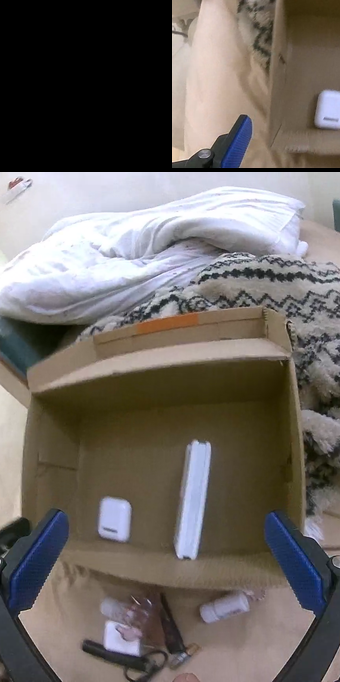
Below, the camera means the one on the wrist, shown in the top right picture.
d(point (194, 115), the white earbud case at (331, 109)): 0.225 meters
depth to the white earbud case at (331, 109): 0.234 meters
point (219, 39) → point (189, 121) length: 0.162 meters
camera range to point (260, 140): 0.260 meters
nearest pick (point (194, 115), point (174, 148)): point (194, 115)
